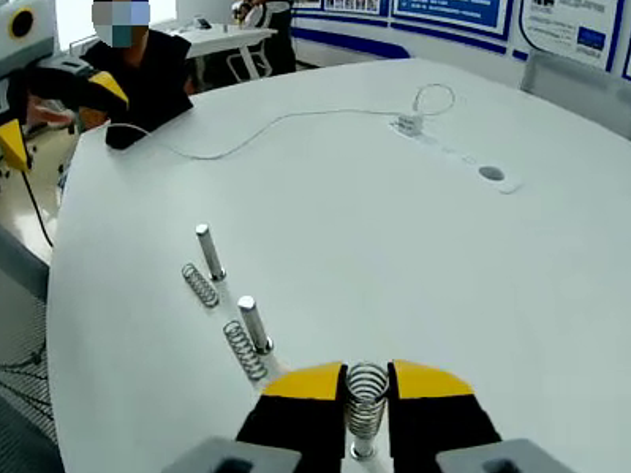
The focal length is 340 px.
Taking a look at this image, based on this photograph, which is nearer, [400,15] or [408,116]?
[408,116]

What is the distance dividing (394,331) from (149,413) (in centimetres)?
20.6

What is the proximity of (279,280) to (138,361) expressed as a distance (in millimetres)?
150

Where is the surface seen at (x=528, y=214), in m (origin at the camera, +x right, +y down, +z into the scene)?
(0.266, -0.024, 0.357)

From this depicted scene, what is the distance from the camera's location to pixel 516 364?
0.215 metres

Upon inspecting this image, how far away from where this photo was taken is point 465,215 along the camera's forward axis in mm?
362

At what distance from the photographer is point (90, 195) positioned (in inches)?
17.46

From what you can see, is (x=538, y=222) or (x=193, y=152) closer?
(x=538, y=222)

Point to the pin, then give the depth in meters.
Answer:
(361, 450), 0.170 meters

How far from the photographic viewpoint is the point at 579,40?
4.040 feet

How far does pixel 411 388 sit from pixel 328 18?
4024 millimetres

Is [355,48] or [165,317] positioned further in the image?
[355,48]

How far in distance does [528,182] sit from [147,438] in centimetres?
54.1

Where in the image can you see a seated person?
(135, 52)

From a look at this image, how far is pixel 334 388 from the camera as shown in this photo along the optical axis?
8.7cm

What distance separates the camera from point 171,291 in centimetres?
29.9

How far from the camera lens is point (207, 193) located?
0.423 meters

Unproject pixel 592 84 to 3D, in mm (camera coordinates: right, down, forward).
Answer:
(818, -449, 667)

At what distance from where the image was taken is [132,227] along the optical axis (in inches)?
14.88
